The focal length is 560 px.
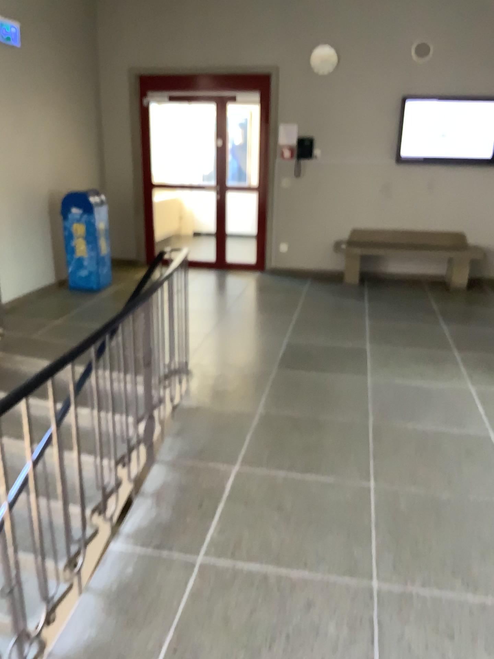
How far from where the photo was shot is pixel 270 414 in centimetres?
347

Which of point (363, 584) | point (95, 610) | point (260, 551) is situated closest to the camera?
point (95, 610)

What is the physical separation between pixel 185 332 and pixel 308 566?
1980 mm

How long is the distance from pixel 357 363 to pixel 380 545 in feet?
6.75

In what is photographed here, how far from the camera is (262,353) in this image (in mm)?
4449

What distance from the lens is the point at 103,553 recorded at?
225 cm

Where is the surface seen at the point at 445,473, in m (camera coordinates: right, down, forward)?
(1.02, 0.77, 2.83)

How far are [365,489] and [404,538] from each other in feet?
1.20

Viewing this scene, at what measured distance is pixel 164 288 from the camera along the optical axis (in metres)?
3.60

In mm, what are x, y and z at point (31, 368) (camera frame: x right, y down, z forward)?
(-1614, 344, 4168)

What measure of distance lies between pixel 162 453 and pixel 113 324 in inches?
37.3

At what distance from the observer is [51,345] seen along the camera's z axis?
14.6ft

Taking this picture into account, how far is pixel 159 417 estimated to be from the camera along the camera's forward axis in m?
3.56

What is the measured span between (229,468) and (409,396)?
58.3 inches

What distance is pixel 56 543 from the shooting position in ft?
10.0

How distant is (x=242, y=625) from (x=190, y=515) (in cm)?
65

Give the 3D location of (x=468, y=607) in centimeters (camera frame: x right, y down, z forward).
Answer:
(81, 104, 202)

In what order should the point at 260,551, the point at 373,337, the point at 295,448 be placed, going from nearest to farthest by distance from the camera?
the point at 260,551 → the point at 295,448 → the point at 373,337

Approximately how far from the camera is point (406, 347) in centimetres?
455

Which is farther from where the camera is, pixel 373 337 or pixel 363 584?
pixel 373 337

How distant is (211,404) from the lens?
3623mm

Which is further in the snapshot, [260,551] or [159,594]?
[260,551]

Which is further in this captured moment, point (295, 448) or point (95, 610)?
point (295, 448)
